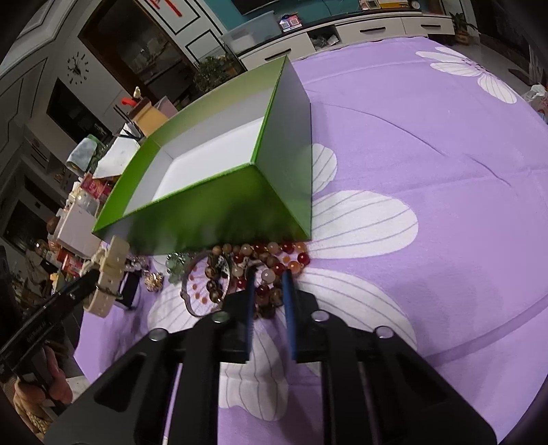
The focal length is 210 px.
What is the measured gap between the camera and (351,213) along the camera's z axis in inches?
5.42

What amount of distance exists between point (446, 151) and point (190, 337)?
20.4cm

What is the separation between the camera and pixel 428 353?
6.9cm

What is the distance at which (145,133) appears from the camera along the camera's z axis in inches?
15.33

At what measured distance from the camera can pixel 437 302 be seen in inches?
3.21

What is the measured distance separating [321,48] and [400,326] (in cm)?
190.2

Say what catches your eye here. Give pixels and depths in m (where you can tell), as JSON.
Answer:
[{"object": "gold brooch", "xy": [154, 281], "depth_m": 0.189}, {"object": "thin metal bangle", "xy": [195, 291]}]

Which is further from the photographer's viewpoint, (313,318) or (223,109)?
(223,109)

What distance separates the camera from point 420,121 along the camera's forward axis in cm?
14.5

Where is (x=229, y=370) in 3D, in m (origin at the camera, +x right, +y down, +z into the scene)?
(-0.028, 0.102, 0.116)

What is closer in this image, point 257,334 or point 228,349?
point 228,349

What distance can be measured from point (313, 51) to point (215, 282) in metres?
1.83

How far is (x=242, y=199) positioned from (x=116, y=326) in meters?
0.26

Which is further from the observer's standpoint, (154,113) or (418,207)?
(154,113)

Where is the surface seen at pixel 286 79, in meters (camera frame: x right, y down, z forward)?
(0.014, -0.129, 0.159)

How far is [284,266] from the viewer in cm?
13.7

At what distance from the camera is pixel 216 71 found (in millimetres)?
1509

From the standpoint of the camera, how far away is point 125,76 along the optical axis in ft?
5.34
